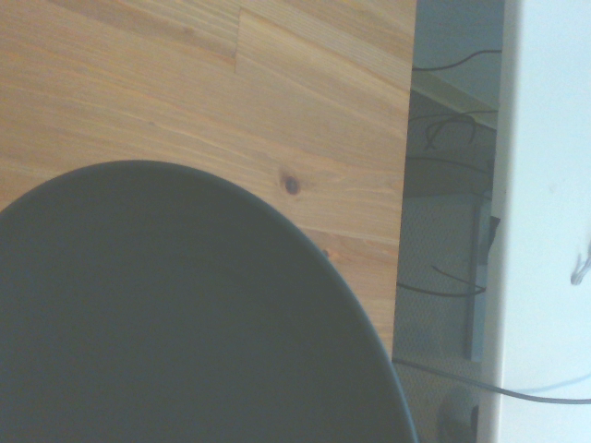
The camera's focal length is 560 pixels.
Q: Which has the larger depth value, the surface at <575, 89> or the surface at <160, 160>?
A: Between the surface at <575, 89> and the surface at <160, 160>, the object deeper in the scene is the surface at <575, 89>.
Q: What depth does the camera see the surface at <162, 100> at?
A: From the viewpoint of this photo, the surface at <162, 100> is 33.8 centimetres away.
Q: Can you tell me which is farther away, the surface at <180, 91> or the surface at <323, 73>?
A: When the surface at <180, 91> and the surface at <323, 73> are compared by camera distance, the farther is the surface at <323, 73>.
